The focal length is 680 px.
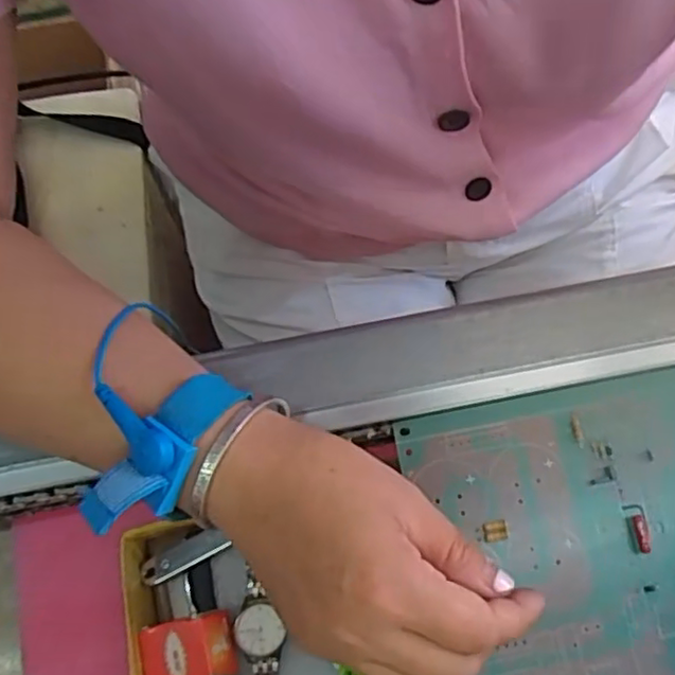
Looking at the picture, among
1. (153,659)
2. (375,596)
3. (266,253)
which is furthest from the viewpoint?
(266,253)

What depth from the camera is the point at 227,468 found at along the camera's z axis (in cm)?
25.0

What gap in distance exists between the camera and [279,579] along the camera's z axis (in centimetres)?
23.9

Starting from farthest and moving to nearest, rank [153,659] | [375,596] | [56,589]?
[56,589], [153,659], [375,596]

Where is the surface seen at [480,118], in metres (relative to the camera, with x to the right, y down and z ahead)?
(0.068, -0.102, 0.317)

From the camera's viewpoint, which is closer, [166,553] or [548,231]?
[166,553]

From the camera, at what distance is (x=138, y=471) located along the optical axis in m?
0.251

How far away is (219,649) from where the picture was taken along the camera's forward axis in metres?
0.349

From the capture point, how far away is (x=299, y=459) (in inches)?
9.54

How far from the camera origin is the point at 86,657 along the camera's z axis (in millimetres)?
382

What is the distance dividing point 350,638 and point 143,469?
0.311ft

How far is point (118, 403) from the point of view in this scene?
0.843 ft

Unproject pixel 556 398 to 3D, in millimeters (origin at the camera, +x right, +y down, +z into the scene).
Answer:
(103, 29, 306)

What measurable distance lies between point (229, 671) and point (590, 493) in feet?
0.688

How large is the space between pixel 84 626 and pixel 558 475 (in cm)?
27.6

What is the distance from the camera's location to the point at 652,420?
0.974 feet

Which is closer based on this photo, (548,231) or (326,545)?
(326,545)

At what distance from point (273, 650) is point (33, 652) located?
0.459 feet

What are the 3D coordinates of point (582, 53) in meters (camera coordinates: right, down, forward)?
(0.099, -0.113, 0.270)

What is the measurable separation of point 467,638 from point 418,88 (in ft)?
0.744

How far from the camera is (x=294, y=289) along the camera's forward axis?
48.3 centimetres

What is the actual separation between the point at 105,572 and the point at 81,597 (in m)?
0.020

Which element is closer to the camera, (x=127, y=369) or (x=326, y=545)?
(x=326, y=545)
